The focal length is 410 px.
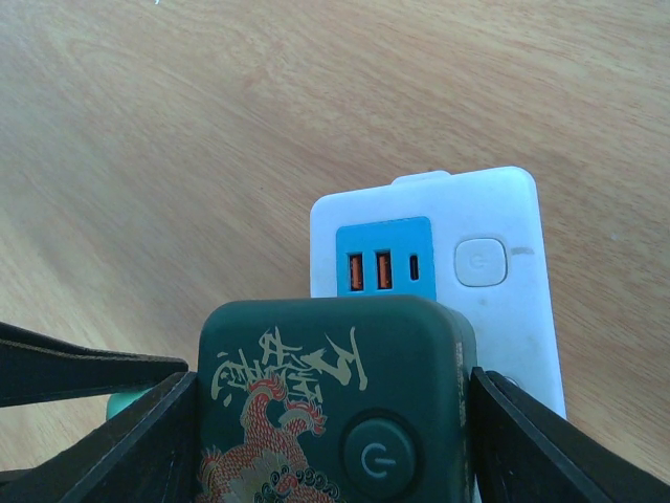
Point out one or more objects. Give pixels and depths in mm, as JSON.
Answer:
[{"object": "blue USB panel", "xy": [385, 263], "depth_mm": 140}, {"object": "button", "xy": [481, 263], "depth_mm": 127}, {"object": "strip", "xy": [493, 305], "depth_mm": 124}, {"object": "dark green cube", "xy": [313, 362], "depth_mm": 79}]

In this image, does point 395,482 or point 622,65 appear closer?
point 395,482

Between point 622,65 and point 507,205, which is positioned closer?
point 507,205

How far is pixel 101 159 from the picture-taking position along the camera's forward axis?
0.828 feet

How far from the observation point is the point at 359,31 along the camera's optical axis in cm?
20.0

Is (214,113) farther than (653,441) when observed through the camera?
Yes

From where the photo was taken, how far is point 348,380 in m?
0.08

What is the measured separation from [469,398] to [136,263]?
19.3 centimetres

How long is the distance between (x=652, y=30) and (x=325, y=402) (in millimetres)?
178

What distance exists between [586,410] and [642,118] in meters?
0.10

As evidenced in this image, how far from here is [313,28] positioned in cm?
21.1

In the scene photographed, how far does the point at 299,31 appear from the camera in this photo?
214mm

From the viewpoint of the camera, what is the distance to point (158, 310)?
211mm

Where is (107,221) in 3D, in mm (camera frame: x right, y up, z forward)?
(-131, 16, 239)

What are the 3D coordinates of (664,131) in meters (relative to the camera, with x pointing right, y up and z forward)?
(0.116, 0.041, 0.142)

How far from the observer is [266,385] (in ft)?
0.27

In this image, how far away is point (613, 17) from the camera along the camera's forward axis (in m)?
0.16

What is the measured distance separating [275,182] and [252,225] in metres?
0.02
